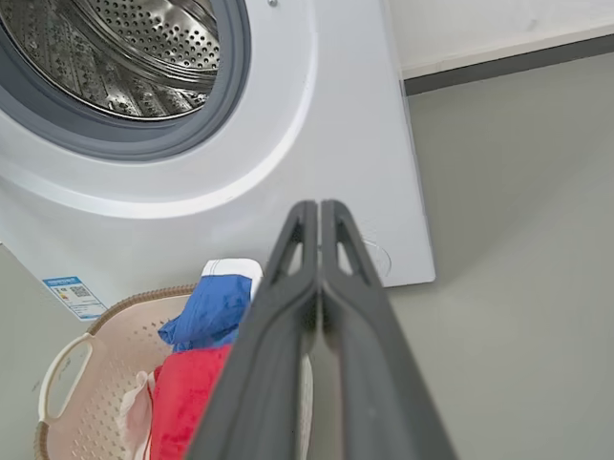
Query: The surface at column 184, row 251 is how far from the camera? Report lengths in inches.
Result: 26.7
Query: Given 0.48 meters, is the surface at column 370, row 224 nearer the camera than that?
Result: No
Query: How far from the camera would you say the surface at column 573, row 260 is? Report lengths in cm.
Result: 67.7
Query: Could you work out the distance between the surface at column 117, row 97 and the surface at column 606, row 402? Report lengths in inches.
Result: 30.8
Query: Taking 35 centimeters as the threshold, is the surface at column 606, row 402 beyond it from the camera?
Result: Yes
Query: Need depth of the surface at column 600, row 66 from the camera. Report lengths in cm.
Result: 97.4
